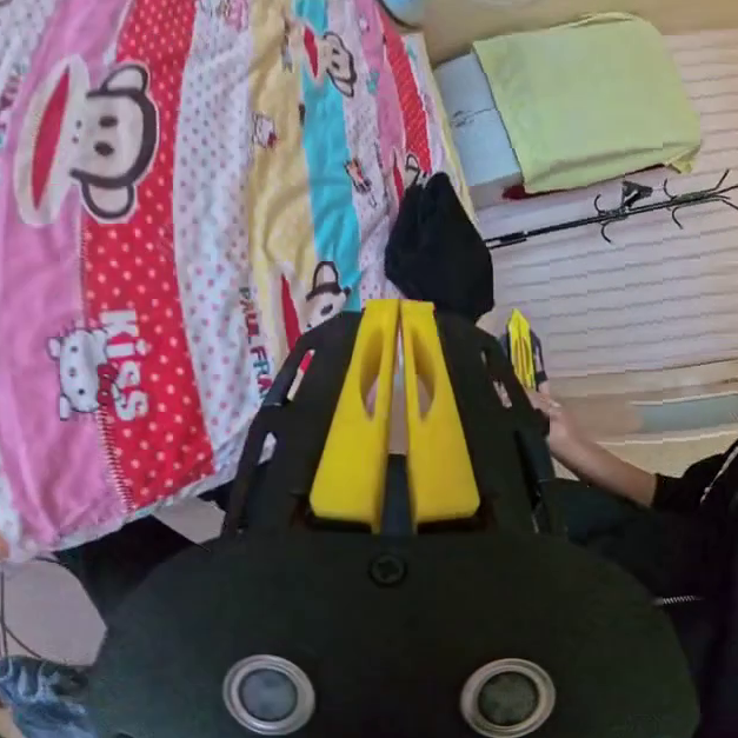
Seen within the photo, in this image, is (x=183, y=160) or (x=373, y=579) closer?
(x=373, y=579)

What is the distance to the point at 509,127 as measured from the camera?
135.3 cm

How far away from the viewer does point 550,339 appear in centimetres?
204.0

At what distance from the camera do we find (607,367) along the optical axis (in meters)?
1.87

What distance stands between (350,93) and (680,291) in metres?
2.21

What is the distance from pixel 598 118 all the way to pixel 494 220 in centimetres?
92.7

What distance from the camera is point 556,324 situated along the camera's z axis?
1.99m

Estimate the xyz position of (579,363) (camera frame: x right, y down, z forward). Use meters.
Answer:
(1.422, 0.005, 1.980)

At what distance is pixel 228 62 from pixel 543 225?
2006 mm

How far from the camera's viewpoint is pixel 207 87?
31.1 centimetres

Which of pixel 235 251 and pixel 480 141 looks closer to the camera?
pixel 235 251

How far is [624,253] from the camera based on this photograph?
1.58 metres

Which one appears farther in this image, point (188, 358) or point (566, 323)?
point (566, 323)

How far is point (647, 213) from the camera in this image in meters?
1.31

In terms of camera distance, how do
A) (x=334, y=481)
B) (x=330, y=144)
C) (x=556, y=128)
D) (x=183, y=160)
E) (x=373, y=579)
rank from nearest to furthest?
(x=373, y=579), (x=334, y=481), (x=183, y=160), (x=330, y=144), (x=556, y=128)

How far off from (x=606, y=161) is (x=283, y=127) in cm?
177.4

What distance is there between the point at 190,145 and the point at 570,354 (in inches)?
91.58

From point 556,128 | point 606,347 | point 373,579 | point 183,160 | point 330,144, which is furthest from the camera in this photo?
point 606,347

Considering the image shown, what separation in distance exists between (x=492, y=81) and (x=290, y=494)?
83.43 inches

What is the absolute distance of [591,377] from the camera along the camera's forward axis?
1.96m

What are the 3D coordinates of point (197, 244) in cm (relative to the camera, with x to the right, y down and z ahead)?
(-20.2, -13.5, 33.8)

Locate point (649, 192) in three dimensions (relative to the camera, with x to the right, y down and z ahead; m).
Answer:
(1.462, -0.865, 1.162)

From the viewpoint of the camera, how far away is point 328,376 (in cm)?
9.3
